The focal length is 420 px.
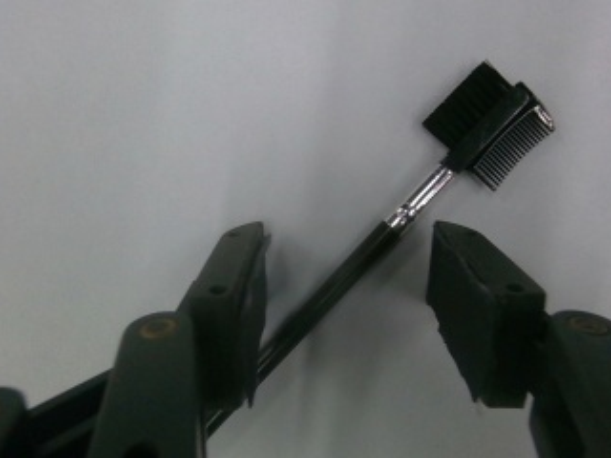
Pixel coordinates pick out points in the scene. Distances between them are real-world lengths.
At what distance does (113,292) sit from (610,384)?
10.5cm

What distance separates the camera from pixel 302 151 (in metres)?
0.107

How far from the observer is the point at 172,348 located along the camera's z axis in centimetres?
6.0

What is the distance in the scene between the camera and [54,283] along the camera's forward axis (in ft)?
0.352

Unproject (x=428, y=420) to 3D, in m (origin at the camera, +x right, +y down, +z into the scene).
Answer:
(0.033, 0.051, 0.110)

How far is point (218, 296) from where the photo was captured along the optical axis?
0.221 ft

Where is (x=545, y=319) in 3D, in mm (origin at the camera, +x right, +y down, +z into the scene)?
(38, 14, 65)

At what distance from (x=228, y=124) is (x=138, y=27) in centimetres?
3.4

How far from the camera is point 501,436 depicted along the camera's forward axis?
0.363ft

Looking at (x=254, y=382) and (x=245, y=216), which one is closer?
(x=254, y=382)

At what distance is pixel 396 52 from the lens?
107 mm

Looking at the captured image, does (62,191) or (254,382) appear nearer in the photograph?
(254,382)

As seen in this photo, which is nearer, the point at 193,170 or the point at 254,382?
the point at 254,382

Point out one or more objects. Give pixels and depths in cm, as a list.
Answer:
- thin black brow brush (369, 252): 10.6 cm

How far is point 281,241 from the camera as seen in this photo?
0.108m

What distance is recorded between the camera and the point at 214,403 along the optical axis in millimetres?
70

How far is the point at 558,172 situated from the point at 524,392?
66 mm

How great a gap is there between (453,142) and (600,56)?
0.047 m
